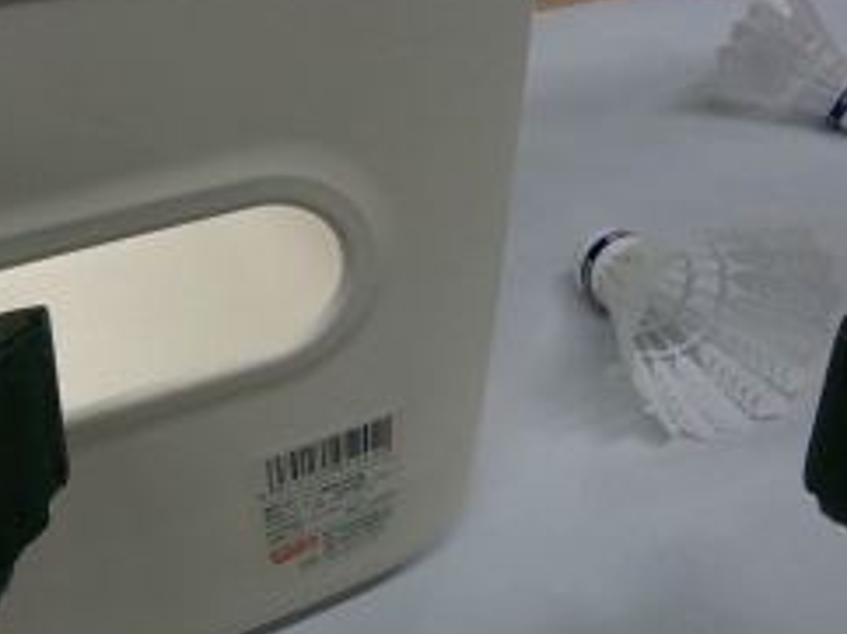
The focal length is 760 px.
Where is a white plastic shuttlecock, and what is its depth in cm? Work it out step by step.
Location: (782, 71)
Edges: (736, 24), (840, 128)
Size in pixels = sqrt((840 - 736)^2 + (128 - 24)^2) = 147 px
Actual size ≈ 6.9 cm
Distance = focal length * actual size / size in pixels = 760 * 6.9 / 147 = 35.7 cm
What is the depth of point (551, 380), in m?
0.24
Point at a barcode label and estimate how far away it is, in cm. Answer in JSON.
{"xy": [344, 450], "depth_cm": 14.7}
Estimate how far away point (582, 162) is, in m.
0.35
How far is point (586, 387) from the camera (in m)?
0.23
